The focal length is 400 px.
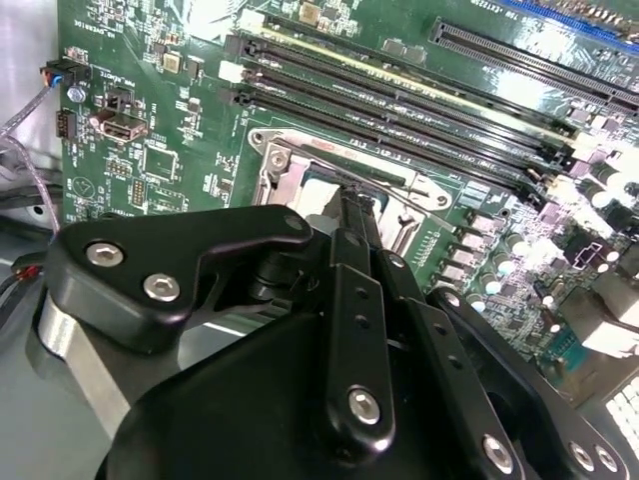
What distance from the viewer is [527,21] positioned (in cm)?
15.3

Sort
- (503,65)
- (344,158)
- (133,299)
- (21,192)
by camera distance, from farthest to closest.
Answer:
1. (21,192)
2. (344,158)
3. (503,65)
4. (133,299)

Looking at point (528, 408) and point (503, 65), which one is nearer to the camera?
point (528, 408)

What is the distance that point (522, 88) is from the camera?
6.51 inches

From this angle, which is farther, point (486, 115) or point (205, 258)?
point (486, 115)

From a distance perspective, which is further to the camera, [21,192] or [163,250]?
[21,192]

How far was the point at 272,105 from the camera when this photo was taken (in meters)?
0.175

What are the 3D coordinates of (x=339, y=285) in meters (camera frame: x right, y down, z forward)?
(0.005, 0.011, 0.093)

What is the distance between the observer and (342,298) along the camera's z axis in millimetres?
89

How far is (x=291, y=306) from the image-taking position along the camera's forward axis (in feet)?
0.378

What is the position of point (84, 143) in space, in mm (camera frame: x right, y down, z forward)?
(-118, -47, 198)

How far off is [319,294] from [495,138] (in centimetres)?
12.1

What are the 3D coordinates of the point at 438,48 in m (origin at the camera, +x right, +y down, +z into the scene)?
(0.049, -0.077, 0.161)

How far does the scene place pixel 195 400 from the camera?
61 millimetres

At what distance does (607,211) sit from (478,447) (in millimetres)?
175

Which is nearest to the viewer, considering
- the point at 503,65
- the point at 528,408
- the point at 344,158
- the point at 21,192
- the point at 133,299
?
the point at 133,299

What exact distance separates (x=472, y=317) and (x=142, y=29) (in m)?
0.173

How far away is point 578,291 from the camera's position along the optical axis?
0.210 metres

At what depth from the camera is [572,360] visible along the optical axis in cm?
22.7

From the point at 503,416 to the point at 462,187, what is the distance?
11.7 centimetres

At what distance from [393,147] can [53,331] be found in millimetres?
147

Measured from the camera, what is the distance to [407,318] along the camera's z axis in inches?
3.91
